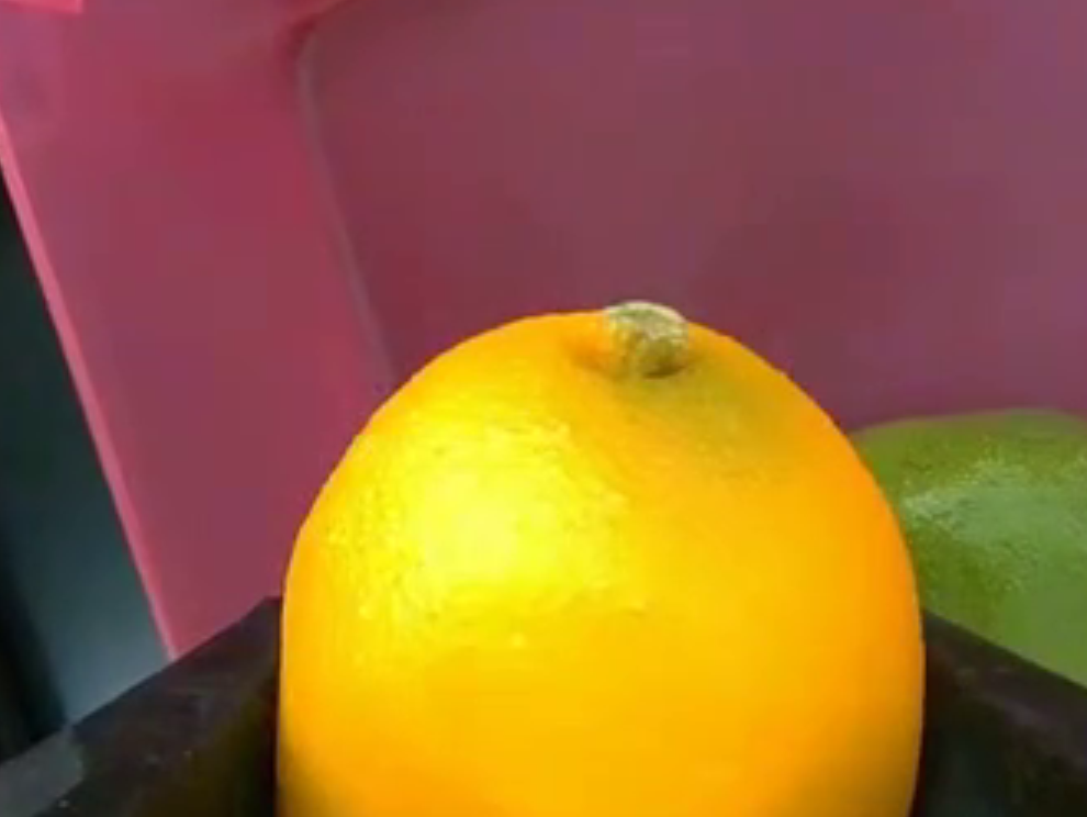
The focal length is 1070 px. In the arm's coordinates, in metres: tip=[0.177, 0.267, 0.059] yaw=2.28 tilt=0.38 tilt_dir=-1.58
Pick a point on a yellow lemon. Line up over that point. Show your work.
Yellow lemon: at (607, 680)
Going straight down, the gripper lands at: (585, 644)
Error right in the picture ≈ 0.009 m
Error up in the picture ≈ 0.008 m (measured in the arm's xy plane; from this camera angle, the point appears below the landing spot)
Picture right, in the arm's axes = (cos(yaw), sin(yaw)) = (cos(2.28), sin(2.28)) = (-0.651, 0.759)
Picture up, in the arm's axes = (-sin(yaw), cos(yaw)) = (-0.759, -0.651)
Move = error right · picture right + error up · picture up = 0.009 · (-0.651, 0.759) + 0.008 · (-0.759, -0.651) = (-0.012, 0.002) m
Target = tip + move = (0.177, 0.267) + (-0.012, 0.002) = (0.165, 0.269) m
Distance to move = √((-0.012)² + 0.002²) = 0.012 m
Already lined up (within 0.02 m)? 0.012 < 0.02, so yes
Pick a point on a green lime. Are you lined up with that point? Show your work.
Green lime: at (1052, 541)
Going straight down, the gripper lands at: (585, 644)
Error right in the picture ≈ 0.048 m
Error up in the picture ≈ 0.009 m
Picture right, in the arm's axes = (cos(yaw), sin(yaw)) = (cos(2.28), sin(2.28)) = (-0.651, 0.759)
Picture up, in the arm's axes = (-sin(yaw), cos(yaw)) = (-0.759, -0.651)
Move = error right · picture right + error up · picture up = 0.048 · (-0.651, 0.759) + 0.009 · (-0.759, -0.651) = (-0.038, 0.031) m
Target = tip + move = (0.177, 0.267) + (-0.038, 0.031) = (0.139, 0.298) m
Distance to move = √((-0.038)² + 0.031²) = 0.049 m
Lined up (within 0.02 m)? 0.049 ≥ 0.02, so no
